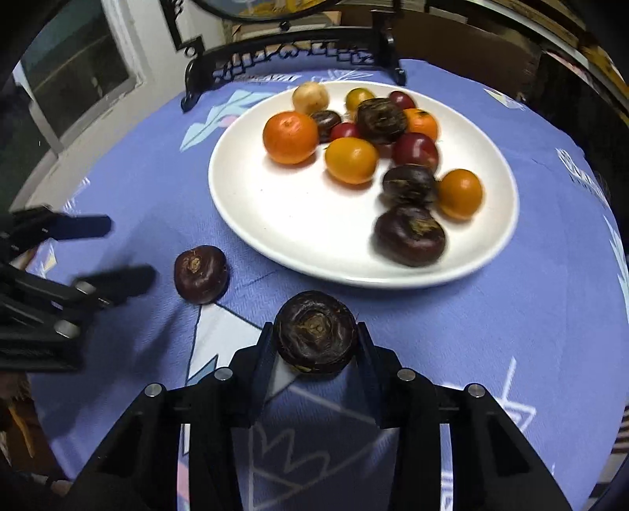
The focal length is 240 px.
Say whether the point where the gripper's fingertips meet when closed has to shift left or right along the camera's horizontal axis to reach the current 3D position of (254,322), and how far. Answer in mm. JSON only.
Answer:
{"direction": "left", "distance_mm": 39}

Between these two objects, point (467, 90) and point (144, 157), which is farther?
point (467, 90)

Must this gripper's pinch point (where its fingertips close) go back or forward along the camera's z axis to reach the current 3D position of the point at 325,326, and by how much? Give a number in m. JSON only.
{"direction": "back", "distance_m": 0.020}

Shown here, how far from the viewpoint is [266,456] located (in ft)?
0.343

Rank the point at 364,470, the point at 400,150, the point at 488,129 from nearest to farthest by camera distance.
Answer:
1. the point at 364,470
2. the point at 400,150
3. the point at 488,129

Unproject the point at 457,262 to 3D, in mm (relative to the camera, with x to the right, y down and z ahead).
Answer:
(80, -3, 120)

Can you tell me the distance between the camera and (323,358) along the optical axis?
103mm

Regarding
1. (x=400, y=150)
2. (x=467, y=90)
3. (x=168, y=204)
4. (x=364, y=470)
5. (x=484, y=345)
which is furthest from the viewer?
(x=467, y=90)

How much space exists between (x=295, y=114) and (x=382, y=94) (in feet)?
0.441

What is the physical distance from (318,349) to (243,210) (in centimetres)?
10.4

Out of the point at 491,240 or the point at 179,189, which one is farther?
the point at 179,189

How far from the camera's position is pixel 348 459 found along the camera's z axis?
101mm

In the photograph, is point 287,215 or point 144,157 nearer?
point 287,215

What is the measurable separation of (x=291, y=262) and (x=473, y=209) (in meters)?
0.125

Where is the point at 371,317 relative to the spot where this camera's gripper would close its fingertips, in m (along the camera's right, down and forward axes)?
(0.032, -0.007, 0.009)

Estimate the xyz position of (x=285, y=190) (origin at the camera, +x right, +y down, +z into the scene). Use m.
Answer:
(-0.024, -0.059, 0.179)

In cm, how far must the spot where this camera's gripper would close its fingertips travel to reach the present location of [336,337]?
2.4

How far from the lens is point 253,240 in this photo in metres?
0.126

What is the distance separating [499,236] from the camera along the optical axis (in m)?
0.120

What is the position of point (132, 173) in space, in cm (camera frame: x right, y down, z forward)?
(-25.5, -13.1, 24.4)

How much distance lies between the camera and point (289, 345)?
4.17 inches

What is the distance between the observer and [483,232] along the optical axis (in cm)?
13.6

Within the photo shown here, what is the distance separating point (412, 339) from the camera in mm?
130

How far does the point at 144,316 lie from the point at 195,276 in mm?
65

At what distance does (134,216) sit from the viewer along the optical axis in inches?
7.91

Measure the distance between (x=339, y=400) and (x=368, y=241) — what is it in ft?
0.324

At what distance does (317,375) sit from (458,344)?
87mm
